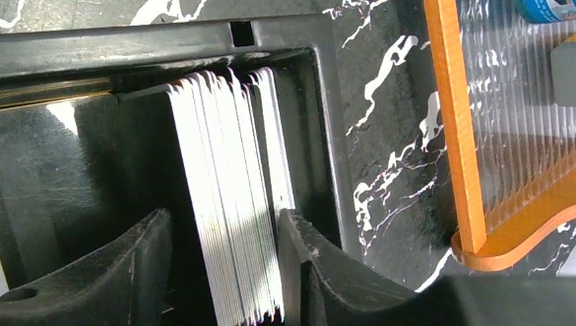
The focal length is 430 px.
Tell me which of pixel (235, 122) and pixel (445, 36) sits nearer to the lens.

pixel (235, 122)

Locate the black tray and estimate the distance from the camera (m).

(123, 44), 0.095 m

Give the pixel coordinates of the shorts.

not found

